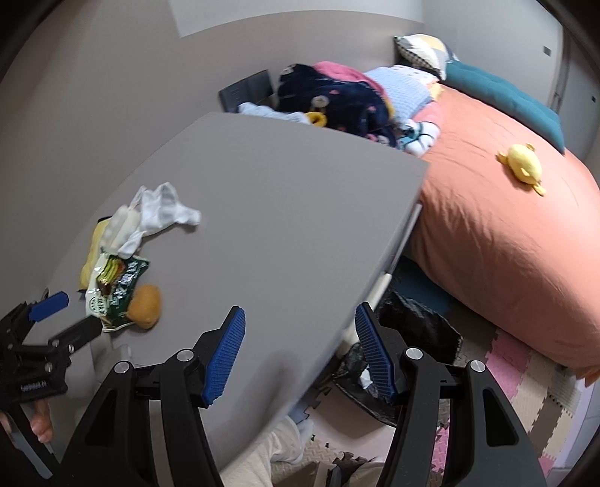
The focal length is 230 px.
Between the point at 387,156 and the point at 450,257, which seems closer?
the point at 387,156

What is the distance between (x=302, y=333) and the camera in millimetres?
177

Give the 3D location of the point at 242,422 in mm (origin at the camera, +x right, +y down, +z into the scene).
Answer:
(-46, 136, 142)

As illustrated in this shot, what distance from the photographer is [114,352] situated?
5.96 inches

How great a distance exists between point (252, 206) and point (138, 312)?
0.17 meters

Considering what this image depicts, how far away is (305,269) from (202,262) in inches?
4.30

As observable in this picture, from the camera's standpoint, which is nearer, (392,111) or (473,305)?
(392,111)

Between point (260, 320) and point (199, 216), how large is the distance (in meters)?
0.14

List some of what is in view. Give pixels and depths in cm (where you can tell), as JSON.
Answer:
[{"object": "black trash bag", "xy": [416, 329], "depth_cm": 68.1}, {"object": "orange bed", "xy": [507, 225]}, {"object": "yellow plush", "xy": [523, 166]}]

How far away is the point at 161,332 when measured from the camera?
0.19 m

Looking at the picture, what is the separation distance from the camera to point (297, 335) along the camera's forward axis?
17.7cm

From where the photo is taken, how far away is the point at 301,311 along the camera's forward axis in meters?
0.19

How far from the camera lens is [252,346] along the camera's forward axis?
0.577ft

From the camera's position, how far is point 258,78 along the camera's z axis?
19.38 inches

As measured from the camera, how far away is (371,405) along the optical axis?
0.56 m

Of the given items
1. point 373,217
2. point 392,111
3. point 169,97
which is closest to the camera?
point 373,217

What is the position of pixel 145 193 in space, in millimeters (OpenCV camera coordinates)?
(-203, -77, 245)

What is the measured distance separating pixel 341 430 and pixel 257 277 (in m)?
0.81
